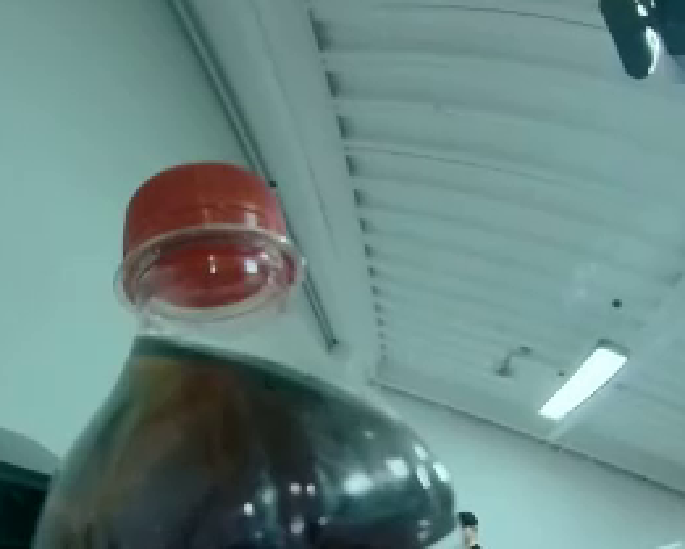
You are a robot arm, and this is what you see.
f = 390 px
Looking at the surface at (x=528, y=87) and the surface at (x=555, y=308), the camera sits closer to the surface at (x=528, y=87).
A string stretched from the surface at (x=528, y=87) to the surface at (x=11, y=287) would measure 1.97 meters.
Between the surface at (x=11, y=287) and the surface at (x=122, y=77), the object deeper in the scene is the surface at (x=122, y=77).
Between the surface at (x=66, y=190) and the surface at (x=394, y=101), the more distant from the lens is the surface at (x=394, y=101).
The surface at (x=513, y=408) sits 3.73 meters from the camera.
